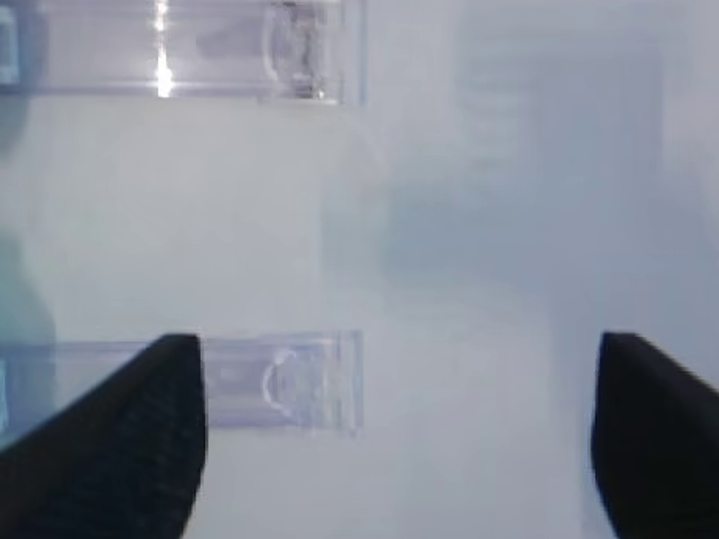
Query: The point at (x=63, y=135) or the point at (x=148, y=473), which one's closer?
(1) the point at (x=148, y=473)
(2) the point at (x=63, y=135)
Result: (1) the point at (x=148, y=473)
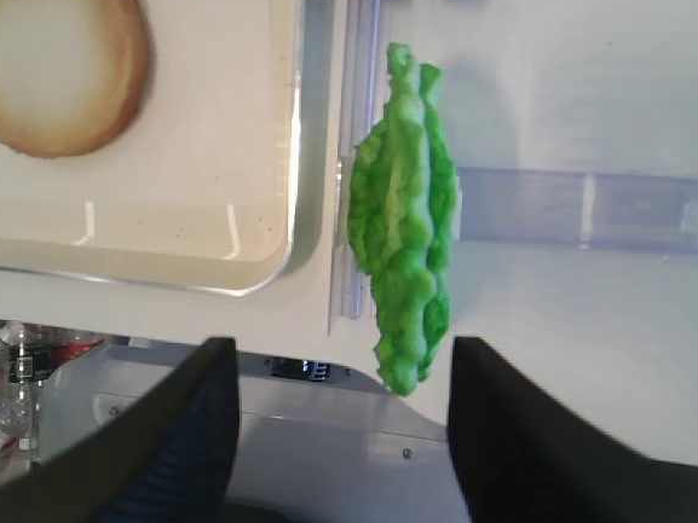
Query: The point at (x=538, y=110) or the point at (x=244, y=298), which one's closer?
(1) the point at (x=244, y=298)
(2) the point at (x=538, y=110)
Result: (2) the point at (x=538, y=110)
